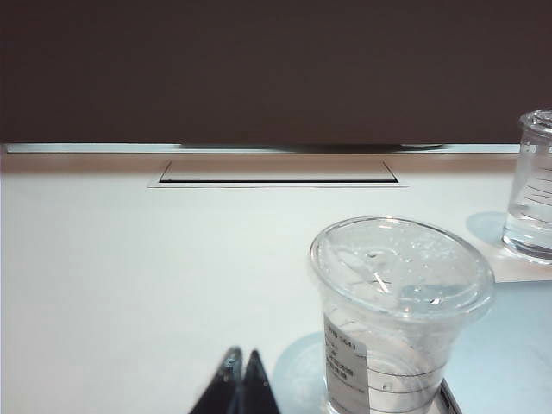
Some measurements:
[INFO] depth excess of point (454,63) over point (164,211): 5.2 inches
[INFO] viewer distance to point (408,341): 7.4 inches
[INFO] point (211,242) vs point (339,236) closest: Point (339,236)
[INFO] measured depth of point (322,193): 23.2 inches
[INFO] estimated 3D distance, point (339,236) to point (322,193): 14.8 inches
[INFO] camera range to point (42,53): 24.7 inches
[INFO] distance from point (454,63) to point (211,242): 20.0 inches
